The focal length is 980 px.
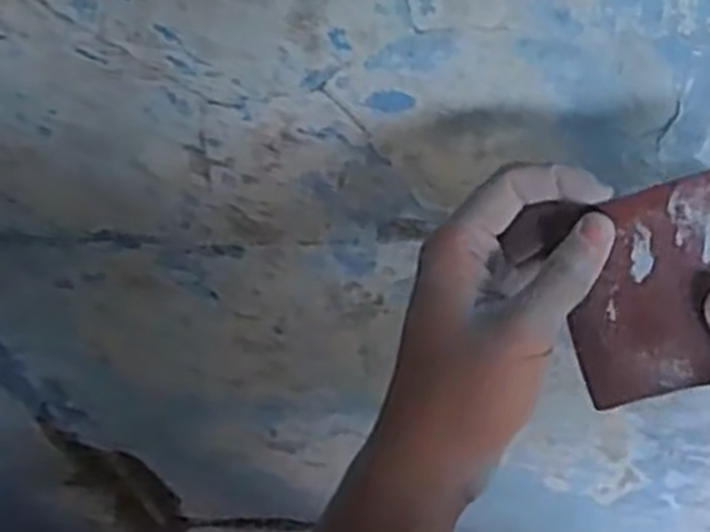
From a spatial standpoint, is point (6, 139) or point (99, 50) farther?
point (6, 139)

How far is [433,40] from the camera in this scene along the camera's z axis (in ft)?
1.428

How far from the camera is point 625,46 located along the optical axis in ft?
1.346

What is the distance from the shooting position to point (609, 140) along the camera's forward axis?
0.462 metres

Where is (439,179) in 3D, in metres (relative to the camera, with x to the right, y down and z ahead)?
(0.045, -0.046, 0.514)

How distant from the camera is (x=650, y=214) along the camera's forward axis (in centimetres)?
39.0

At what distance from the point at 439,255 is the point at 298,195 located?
16.5cm

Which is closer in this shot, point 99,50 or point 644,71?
point 644,71

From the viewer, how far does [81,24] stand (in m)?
0.477

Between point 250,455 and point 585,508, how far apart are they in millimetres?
290

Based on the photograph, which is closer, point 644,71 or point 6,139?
point 644,71

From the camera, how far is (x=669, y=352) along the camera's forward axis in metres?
0.402

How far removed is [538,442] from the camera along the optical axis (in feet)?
2.429

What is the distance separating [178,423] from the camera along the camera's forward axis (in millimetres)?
831

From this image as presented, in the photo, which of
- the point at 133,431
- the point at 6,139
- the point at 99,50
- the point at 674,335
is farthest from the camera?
the point at 133,431

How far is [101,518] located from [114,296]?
1.437ft

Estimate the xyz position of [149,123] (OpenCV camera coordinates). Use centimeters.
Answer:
(-10.2, -7.4, 52.7)

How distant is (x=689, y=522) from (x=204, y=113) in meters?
0.557

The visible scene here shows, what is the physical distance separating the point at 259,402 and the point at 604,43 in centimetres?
44.1

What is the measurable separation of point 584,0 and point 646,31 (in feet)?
0.101

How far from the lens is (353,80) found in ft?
1.530

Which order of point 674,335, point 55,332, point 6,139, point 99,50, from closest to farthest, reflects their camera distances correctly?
point 674,335
point 99,50
point 6,139
point 55,332

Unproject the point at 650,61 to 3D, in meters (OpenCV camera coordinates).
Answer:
(0.130, -0.090, 0.412)
